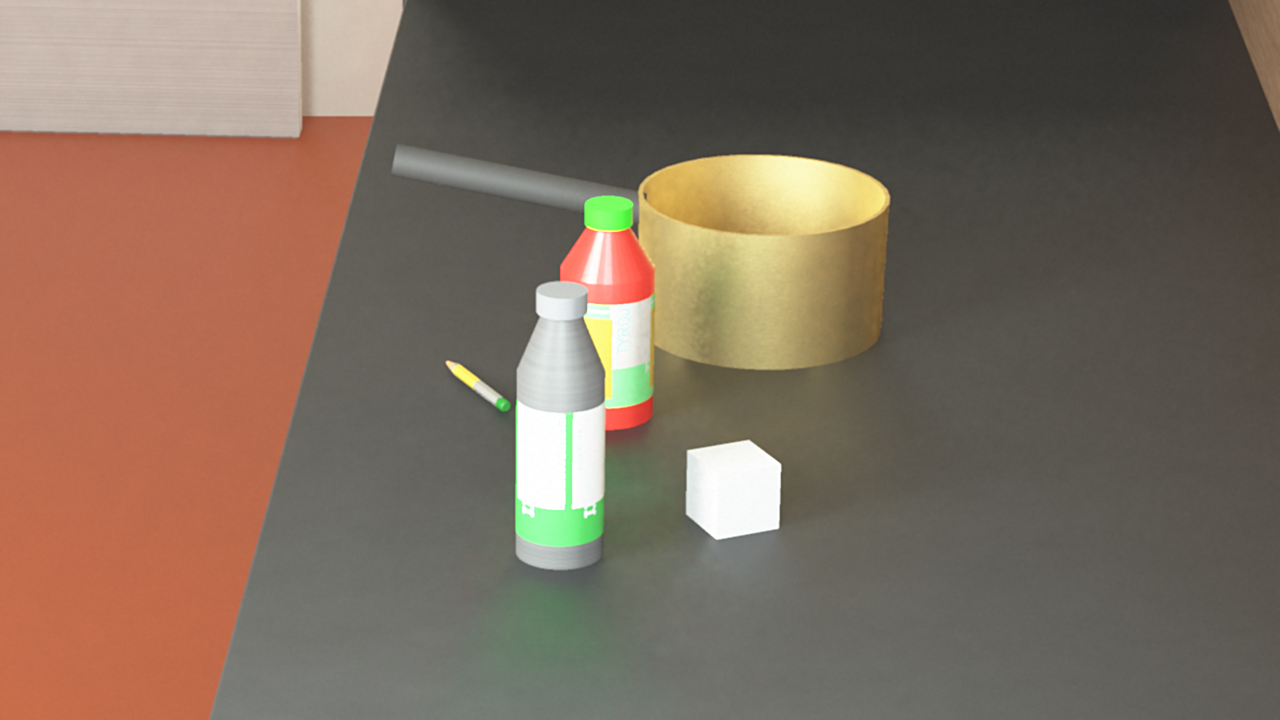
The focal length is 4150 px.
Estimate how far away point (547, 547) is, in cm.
244.8
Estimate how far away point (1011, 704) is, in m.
2.292
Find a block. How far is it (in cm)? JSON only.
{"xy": [733, 489], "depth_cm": 249.1}
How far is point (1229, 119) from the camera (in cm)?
328.9
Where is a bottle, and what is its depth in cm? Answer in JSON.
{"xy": [560, 435], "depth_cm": 242.1}
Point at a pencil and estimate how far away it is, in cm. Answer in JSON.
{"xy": [479, 386], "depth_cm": 270.8}
